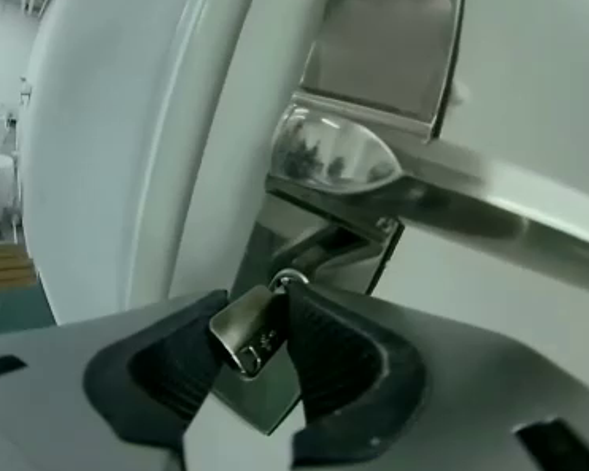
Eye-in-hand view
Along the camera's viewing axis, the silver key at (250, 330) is 10.4 cm out.
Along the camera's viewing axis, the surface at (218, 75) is 18.3 cm out.
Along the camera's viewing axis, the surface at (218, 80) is 18.5 cm out.
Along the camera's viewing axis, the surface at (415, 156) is 10.3 cm out.
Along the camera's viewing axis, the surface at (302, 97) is 11.3 cm out.
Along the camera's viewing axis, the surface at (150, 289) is 27.9 cm out.
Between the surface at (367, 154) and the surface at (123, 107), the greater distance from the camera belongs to the surface at (123, 107).
